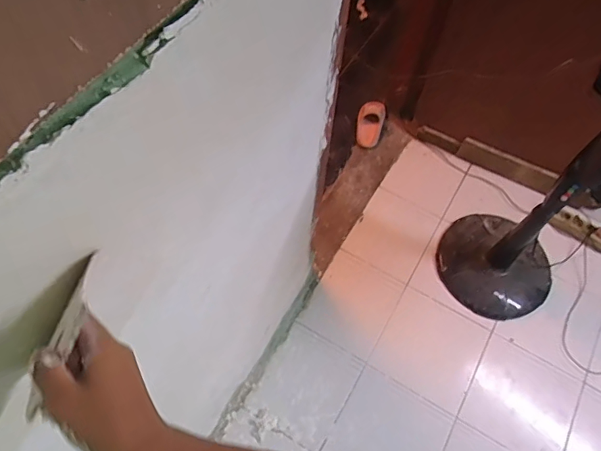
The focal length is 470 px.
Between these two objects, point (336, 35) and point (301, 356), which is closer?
point (336, 35)

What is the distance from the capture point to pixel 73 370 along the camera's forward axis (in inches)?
14.27

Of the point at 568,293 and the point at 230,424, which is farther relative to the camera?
the point at 568,293

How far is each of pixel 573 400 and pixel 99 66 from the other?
1.609 m

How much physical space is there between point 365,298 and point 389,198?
419mm

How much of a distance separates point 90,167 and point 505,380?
143.5 centimetres

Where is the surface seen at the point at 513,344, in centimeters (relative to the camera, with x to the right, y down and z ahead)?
(68.2, 38.0, 149.5)

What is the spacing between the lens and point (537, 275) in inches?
64.57

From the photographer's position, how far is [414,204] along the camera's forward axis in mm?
1749

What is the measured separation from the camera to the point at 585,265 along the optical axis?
1622 mm

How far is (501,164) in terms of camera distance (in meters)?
1.781

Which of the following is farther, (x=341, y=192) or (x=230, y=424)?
(x=341, y=192)

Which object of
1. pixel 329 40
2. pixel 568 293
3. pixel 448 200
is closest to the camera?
pixel 329 40

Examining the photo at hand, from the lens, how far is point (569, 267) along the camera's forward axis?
63.69 inches

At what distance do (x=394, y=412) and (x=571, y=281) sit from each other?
0.774 metres

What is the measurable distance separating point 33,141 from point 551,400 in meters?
1.591

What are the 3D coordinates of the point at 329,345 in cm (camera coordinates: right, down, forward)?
(9.2, 37.8, 146.9)

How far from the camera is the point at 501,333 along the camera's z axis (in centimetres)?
150.4

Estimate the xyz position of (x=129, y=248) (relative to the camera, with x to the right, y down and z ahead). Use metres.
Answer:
(-0.183, 0.024, 0.501)

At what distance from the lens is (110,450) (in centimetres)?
33.1

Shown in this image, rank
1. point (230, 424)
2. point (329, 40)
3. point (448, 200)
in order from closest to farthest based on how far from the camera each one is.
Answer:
point (329, 40) → point (230, 424) → point (448, 200)

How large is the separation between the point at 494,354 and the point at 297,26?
1.280 m

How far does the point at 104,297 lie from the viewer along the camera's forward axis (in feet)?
1.574
